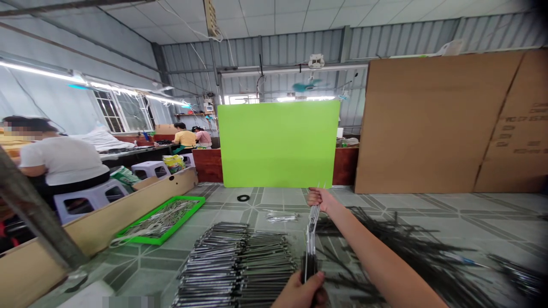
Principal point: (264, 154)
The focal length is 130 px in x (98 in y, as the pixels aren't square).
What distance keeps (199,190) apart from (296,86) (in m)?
1.355

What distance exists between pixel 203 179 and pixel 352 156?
92.0 cm

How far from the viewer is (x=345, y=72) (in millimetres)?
3515

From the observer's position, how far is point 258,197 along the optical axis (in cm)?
68.2

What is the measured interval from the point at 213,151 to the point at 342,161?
725 mm

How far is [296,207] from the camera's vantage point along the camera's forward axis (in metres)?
0.594

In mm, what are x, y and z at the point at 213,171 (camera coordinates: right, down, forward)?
(-314, 137, 824)

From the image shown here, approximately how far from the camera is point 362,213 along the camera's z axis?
1.775 ft

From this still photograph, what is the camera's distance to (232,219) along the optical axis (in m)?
0.518

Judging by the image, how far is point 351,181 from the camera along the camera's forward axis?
815 mm

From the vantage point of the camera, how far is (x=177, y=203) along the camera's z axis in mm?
623

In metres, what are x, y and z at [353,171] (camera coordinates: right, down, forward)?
(0.523, 0.131, 0.794)

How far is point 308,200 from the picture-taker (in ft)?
1.352

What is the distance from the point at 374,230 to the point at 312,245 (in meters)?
0.277

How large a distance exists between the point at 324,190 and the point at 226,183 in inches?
22.00

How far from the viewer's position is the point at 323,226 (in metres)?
0.466

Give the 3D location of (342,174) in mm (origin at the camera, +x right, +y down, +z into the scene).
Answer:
(449, 155, 777)
